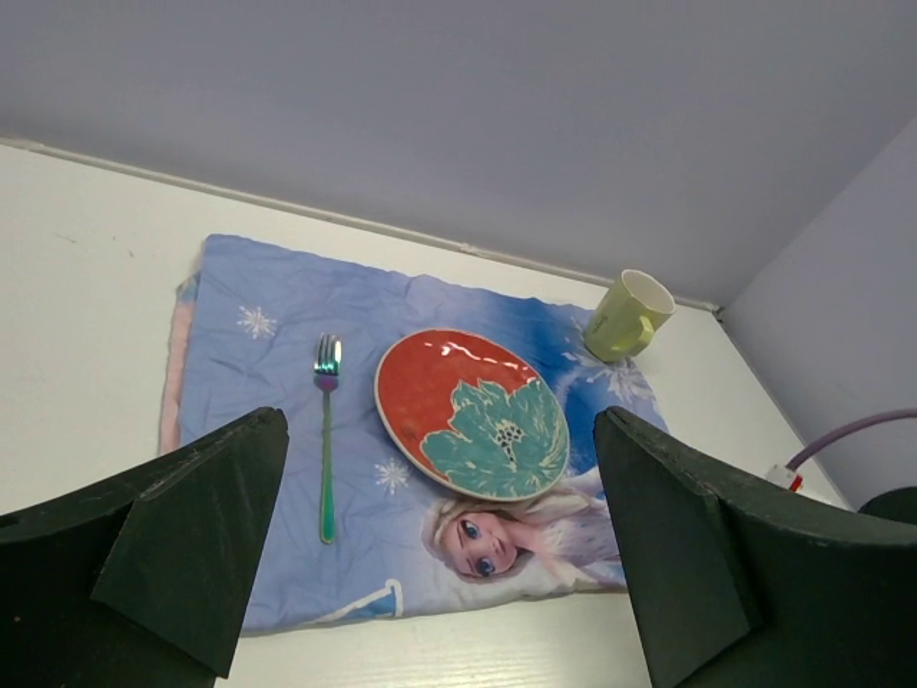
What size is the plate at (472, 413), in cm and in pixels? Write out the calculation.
Actual size ≈ 21.5 cm
Edges: (383, 356), (563, 476)
Size in the image = √((563 − 383)² + (476 − 356)²) = 216 px
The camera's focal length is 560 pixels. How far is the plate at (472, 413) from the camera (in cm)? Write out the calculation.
Distance = focal length × actual size ÷ size in the image = 560 × 21.5 ÷ 216 = 55.7 cm
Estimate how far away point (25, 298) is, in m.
0.468
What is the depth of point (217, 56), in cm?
59.2
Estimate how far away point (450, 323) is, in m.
0.674
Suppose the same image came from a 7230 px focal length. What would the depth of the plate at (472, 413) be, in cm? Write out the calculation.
Distance = focal length × actual size ÷ size in the image = 7230 × 21.5 ÷ 216 = 719.7 cm
